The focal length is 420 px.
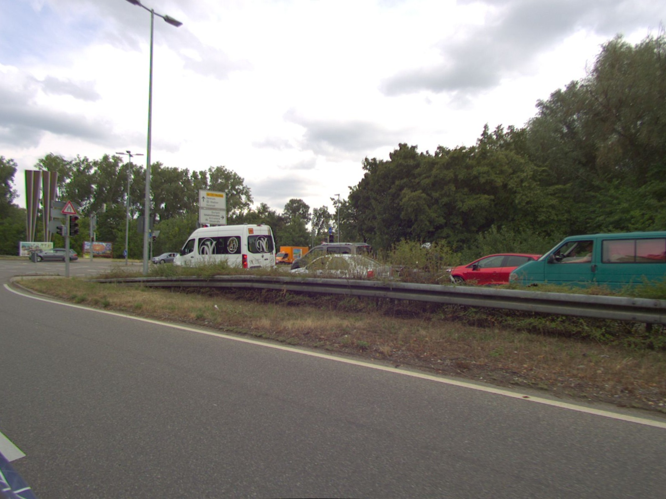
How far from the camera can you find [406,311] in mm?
7706

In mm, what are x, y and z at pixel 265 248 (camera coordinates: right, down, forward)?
(-2965, -33, 18200)

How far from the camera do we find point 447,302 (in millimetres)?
7093

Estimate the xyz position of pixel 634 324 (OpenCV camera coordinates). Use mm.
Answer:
(3876, 934, 5508)

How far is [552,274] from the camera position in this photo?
10.0 meters

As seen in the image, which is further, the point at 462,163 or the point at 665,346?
the point at 462,163

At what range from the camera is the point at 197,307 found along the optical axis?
10.0 m

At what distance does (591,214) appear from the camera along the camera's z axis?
3134 centimetres

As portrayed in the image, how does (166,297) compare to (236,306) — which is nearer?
(236,306)

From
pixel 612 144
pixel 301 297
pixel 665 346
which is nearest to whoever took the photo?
pixel 665 346

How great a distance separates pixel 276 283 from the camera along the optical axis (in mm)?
9672

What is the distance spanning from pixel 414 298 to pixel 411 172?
3146 cm

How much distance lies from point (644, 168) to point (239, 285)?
32.8 metres

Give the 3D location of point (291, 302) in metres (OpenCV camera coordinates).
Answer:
(-0.95, 1.17, 9.47)

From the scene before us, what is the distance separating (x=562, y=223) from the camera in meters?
35.2

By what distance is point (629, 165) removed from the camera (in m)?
36.2

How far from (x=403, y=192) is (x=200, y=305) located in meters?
33.4

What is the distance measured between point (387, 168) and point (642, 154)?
19520 millimetres

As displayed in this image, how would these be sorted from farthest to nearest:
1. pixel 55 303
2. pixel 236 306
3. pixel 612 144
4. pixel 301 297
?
pixel 612 144 → pixel 55 303 → pixel 236 306 → pixel 301 297

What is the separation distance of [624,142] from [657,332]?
100ft

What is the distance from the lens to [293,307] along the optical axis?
963 centimetres

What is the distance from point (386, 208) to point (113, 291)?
2735 centimetres
